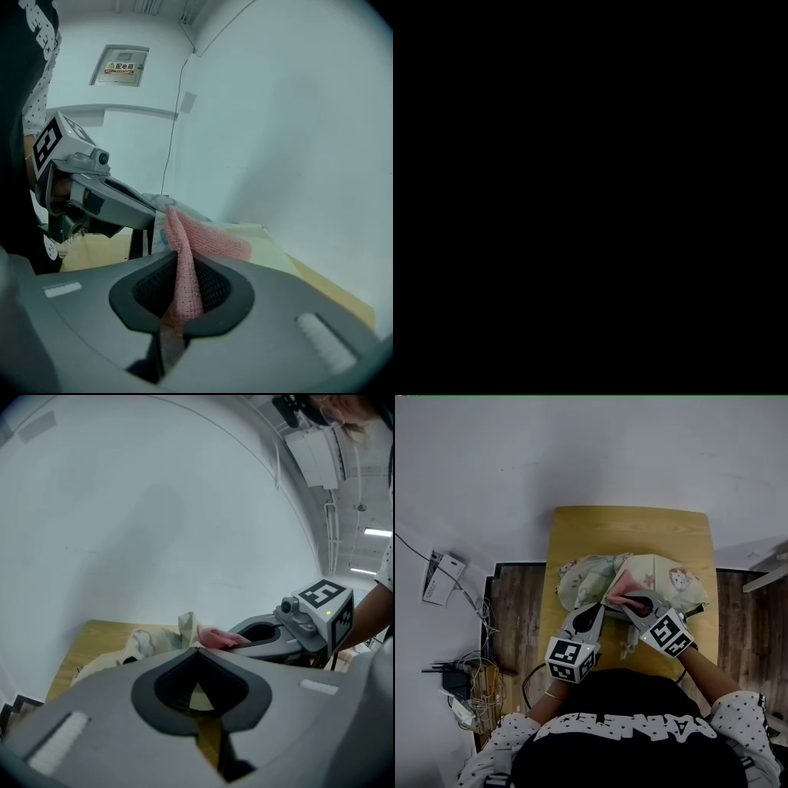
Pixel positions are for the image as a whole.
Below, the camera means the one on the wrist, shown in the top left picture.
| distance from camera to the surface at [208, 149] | 70.9 centimetres |
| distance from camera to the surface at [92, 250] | 20.7 centimetres |
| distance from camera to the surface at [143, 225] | 12.2 centimetres |
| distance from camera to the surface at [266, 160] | 39.0 centimetres |
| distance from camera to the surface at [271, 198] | 37.9 centimetres |
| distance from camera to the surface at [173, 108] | 88.0 centimetres |
